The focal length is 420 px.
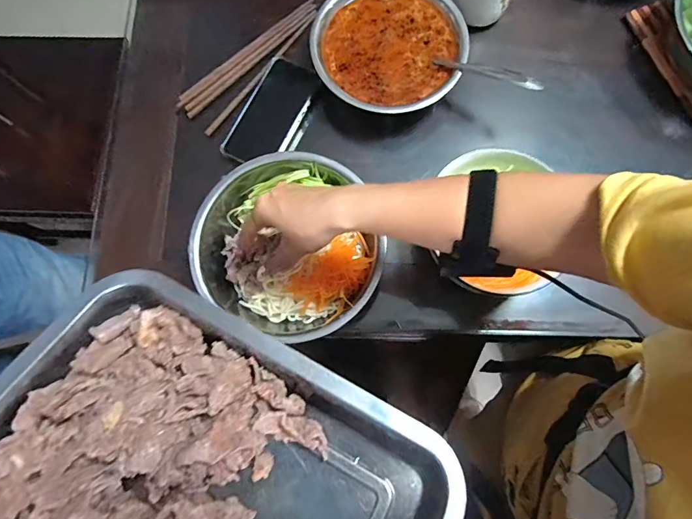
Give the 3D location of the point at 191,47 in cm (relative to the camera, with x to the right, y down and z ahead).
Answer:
(-23.1, -32.1, 64.3)

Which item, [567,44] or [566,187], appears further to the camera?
[567,44]

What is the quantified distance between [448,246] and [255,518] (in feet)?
0.766

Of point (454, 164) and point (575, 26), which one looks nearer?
point (454, 164)

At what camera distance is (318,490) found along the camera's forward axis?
11.10 inches

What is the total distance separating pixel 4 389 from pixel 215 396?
0.138 meters

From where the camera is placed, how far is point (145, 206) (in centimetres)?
59.0

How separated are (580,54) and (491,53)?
0.425ft

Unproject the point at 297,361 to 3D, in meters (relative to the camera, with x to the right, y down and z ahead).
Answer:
(-0.032, 0.070, 0.293)

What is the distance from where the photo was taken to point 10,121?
1.243 m

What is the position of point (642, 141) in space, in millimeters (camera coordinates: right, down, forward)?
(432, -171, 574)

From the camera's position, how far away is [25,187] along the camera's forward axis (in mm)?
1282

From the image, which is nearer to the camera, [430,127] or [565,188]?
[565,188]

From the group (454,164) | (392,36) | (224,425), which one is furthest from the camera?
(392,36)

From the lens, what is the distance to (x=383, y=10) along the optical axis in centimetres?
57.7

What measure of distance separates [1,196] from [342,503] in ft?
4.504

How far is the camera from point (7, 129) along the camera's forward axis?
4.061 ft

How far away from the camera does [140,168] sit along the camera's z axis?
59.6cm

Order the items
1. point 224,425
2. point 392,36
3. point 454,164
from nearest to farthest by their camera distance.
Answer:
point 224,425
point 454,164
point 392,36

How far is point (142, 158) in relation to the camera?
59.4 cm

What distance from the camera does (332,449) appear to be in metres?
0.291

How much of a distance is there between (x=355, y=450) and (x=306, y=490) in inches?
1.57

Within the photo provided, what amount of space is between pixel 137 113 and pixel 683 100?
0.777 metres
